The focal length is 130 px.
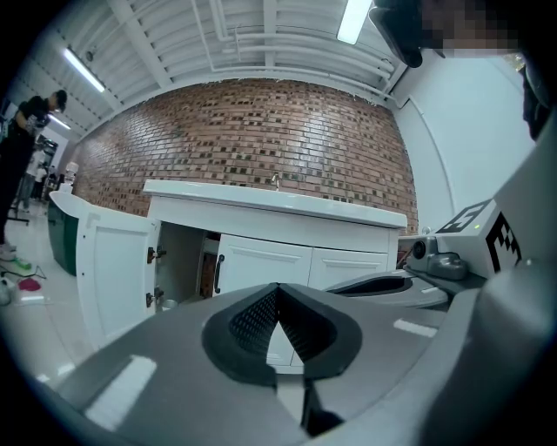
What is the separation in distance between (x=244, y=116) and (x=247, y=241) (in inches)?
48.72

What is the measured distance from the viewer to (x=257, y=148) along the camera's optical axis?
96.6 centimetres

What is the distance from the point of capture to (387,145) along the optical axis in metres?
1.047

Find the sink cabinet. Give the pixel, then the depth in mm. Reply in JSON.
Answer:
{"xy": [287, 226], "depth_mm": 401}

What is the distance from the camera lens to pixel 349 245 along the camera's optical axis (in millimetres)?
388

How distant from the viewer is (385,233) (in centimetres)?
39.2

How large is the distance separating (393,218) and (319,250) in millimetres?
289

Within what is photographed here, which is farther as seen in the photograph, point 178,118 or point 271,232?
point 178,118

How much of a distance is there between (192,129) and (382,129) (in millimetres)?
2018

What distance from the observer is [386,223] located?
0.366m

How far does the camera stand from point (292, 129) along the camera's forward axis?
3.310 ft

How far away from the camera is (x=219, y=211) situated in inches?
16.01

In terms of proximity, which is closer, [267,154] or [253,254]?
[253,254]

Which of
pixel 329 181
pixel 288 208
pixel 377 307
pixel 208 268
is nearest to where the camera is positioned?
pixel 377 307

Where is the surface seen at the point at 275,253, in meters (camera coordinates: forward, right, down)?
(0.388, -0.011, 0.100)

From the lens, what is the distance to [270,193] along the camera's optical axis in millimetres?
373

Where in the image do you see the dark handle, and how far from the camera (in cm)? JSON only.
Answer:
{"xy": [218, 273], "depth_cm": 36.7}

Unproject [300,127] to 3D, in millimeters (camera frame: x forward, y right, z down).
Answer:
(1015, 192, -825)

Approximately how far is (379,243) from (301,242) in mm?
277

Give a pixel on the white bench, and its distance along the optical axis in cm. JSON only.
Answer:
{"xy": [278, 202], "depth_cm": 37.1}
